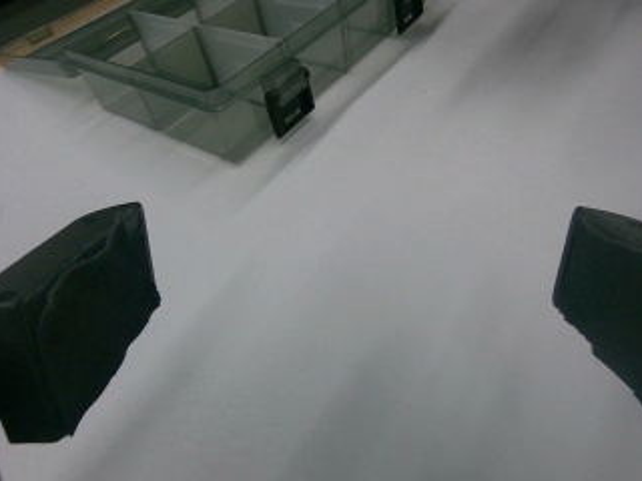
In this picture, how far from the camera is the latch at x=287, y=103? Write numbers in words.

twenty-one centimetres

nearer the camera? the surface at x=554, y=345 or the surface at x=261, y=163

the surface at x=554, y=345

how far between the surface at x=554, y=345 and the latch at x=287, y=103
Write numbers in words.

sixteen centimetres

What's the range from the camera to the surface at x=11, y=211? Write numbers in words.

twenty-two centimetres

